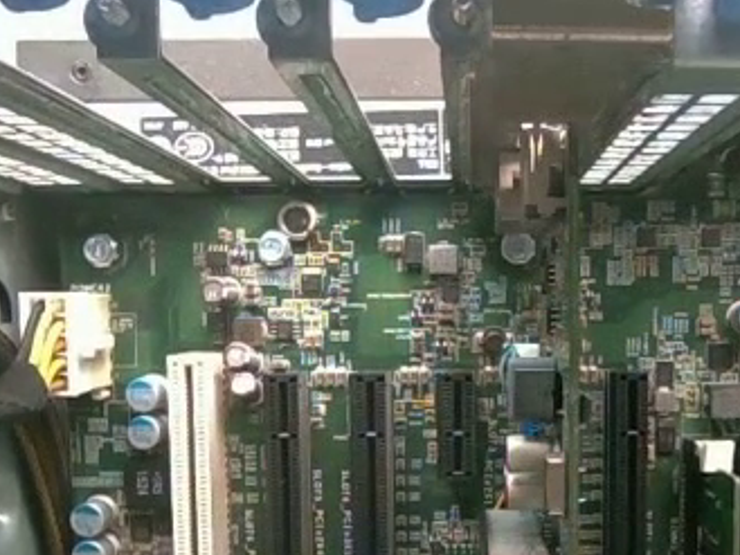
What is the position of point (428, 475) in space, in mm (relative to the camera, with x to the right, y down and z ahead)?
(14, 48, 214)

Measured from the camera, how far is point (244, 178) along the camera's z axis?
0.21m

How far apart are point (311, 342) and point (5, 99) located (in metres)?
0.10

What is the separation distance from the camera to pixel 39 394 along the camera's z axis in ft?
0.60

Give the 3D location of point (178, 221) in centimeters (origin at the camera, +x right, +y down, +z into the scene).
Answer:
(-4.5, -1.3, 22.4)

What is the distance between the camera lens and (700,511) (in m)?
0.20

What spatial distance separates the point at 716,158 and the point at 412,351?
0.283 feet

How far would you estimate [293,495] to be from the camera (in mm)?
216

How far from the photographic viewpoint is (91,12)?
4.36 inches

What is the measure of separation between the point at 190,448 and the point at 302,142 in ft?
0.25

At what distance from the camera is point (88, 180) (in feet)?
0.68

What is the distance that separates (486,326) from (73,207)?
10.3 cm

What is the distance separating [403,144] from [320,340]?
5.1cm

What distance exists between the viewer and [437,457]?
0.21 m

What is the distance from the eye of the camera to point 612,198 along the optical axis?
0.696 ft

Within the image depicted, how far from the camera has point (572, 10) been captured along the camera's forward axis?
0.10 meters

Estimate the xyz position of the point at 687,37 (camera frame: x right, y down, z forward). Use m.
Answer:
(0.038, -0.029, 0.105)

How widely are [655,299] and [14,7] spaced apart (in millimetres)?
152
